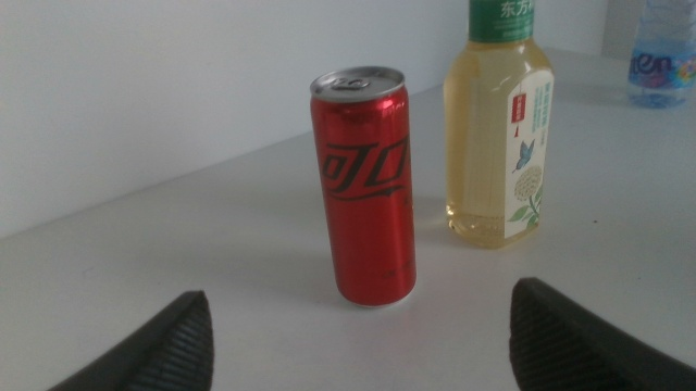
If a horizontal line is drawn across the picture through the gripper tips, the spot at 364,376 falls below it.
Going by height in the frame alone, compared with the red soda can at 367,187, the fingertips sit lower.
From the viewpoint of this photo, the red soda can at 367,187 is 28 cm away.
